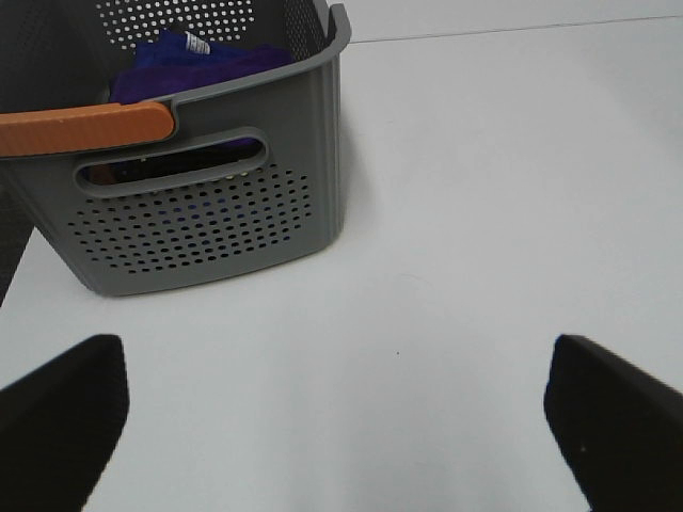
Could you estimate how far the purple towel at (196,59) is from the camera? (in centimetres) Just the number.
55.5

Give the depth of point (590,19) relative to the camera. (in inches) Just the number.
27.3

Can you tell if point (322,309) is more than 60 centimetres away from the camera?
No.

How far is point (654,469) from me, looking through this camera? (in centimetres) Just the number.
8.6

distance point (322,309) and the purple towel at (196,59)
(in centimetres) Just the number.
30.8

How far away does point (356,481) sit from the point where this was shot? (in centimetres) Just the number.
34.1

